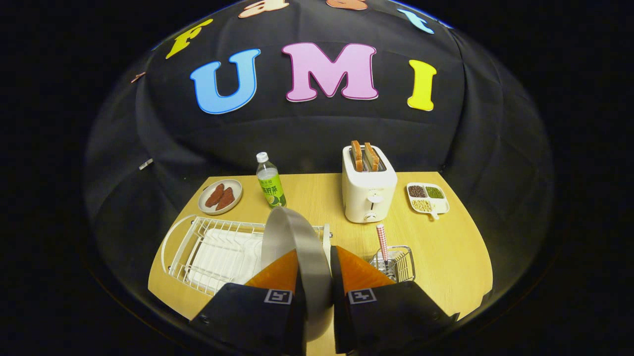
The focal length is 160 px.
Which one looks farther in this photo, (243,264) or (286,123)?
(286,123)

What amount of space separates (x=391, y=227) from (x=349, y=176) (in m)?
0.210

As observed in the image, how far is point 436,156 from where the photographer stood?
2.277 feet

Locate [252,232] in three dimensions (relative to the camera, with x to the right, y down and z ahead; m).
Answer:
(-0.190, 0.152, 0.405)

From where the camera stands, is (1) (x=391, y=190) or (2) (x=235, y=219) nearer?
(1) (x=391, y=190)

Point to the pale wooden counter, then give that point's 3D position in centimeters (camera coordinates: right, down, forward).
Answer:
(446, 257), at (33.1, 22.2, 28.9)

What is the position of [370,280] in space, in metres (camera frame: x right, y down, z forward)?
(0.030, 0.068, 0.079)

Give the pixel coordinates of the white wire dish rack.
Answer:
[208,251]

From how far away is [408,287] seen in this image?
0.198ft

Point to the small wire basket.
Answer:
(396, 262)

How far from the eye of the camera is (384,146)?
0.637m

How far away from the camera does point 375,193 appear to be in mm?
345

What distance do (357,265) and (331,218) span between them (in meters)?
0.352

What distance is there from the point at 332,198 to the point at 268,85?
1.633 ft

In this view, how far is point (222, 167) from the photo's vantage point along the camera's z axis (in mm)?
692

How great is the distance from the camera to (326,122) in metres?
0.553

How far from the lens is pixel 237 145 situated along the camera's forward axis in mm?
596

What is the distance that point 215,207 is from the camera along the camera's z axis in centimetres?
48.2

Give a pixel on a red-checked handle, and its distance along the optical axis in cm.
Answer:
(382, 241), 25.3 cm

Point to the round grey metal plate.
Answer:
(297, 247)

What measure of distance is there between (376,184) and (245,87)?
558 mm

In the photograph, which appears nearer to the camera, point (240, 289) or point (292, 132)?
point (240, 289)
